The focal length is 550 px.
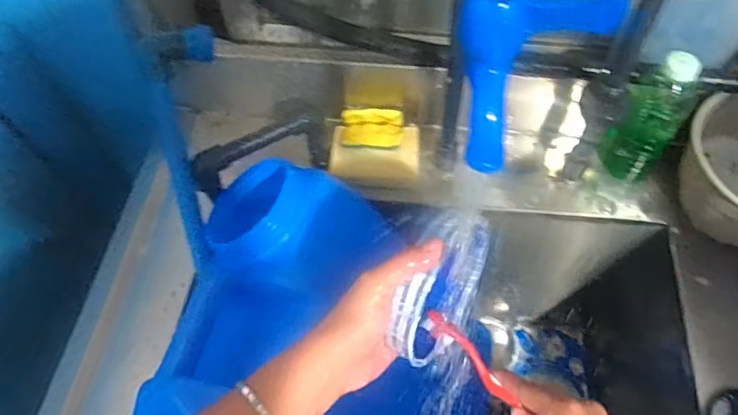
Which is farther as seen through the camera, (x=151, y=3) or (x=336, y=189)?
(x=151, y=3)

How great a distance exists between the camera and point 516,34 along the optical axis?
0.794ft

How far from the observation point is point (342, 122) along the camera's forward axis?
695 mm

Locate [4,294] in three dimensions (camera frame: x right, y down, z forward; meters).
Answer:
(-0.443, 0.107, 0.723)

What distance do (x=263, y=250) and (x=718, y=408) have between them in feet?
1.508

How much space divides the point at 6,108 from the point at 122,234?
23.9 centimetres

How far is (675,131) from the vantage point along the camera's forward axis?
569 mm

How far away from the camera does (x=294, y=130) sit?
616 millimetres

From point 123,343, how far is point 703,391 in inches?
25.88

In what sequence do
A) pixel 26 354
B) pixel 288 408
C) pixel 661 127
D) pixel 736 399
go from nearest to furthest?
pixel 288 408 < pixel 736 399 < pixel 661 127 < pixel 26 354

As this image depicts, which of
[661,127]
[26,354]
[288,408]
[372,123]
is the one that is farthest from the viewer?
[26,354]

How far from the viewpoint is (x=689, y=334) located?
54.8 centimetres

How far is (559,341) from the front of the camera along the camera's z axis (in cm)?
90.5

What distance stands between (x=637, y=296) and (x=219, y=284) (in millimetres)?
681

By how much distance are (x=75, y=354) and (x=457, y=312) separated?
388 millimetres

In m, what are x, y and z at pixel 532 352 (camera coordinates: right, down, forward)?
(0.266, 0.235, 0.878)

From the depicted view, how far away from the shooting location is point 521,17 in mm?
232

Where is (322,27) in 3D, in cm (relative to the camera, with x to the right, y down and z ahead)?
(-5.2, -20.6, 64.2)

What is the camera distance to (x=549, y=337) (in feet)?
2.992

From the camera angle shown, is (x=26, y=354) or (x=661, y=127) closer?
(x=661, y=127)

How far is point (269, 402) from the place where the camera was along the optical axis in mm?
356

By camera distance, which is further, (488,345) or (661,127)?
(488,345)

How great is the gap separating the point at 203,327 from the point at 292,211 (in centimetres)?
13.4
